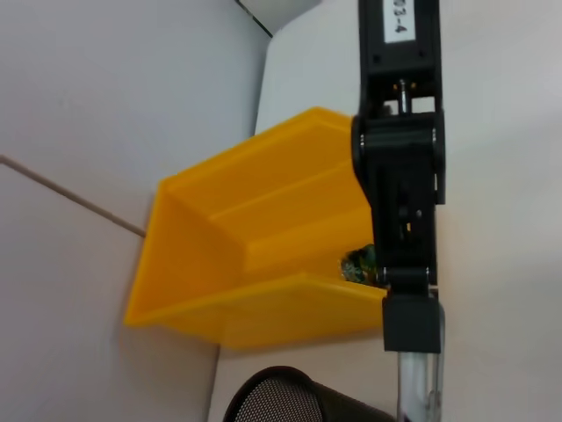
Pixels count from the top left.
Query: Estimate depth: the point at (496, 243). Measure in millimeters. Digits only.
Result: 381
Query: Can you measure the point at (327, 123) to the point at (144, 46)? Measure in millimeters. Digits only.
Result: 265
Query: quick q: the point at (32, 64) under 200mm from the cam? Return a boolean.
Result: False
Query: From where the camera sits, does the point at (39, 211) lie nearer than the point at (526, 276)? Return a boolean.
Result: False
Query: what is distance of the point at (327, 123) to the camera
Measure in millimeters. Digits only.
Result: 392
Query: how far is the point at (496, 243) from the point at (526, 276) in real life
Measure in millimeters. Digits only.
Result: 33
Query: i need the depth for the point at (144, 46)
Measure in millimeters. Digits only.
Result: 561
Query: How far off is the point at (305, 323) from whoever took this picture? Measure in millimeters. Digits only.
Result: 402
